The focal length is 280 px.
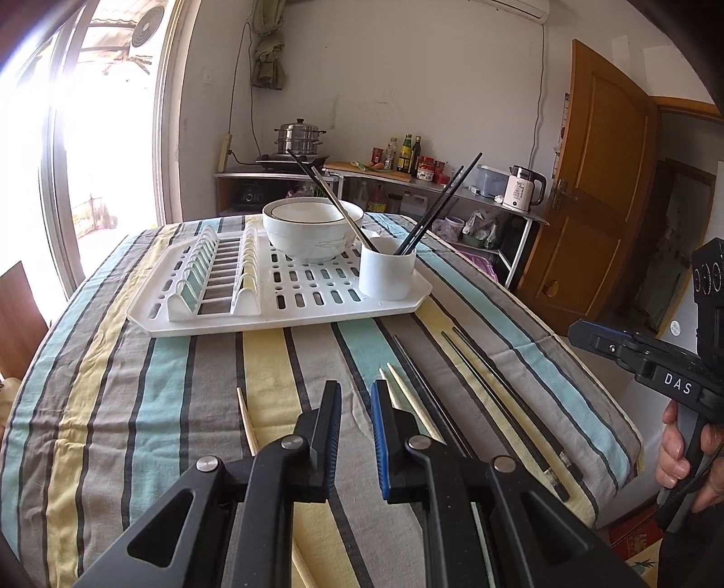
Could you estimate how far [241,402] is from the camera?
0.20m

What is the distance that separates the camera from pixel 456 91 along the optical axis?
3.955 ft

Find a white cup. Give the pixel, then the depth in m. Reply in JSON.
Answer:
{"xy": [387, 272], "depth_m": 0.319}

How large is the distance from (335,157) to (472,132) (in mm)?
896

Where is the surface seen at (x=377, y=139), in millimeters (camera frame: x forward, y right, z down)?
(1484, 116, -1114)

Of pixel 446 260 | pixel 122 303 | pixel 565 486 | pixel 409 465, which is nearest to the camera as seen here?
pixel 409 465

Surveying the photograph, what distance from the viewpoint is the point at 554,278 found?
1.40 m

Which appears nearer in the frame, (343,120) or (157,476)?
(157,476)

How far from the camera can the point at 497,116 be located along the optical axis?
1.23 m

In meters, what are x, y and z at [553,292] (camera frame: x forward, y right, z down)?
(1.456, 1.240, -0.157)

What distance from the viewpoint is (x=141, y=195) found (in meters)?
1.07

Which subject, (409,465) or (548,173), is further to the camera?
(548,173)

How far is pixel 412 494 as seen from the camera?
0.06m

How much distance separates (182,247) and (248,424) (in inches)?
15.19

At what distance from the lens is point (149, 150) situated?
0.90 meters

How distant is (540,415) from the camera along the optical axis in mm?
229

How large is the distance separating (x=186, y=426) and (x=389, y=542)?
17.2cm

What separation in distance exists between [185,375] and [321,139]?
1783 mm

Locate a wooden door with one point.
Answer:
(592, 180)

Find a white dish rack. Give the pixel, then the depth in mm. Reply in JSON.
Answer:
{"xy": [216, 323], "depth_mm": 267}
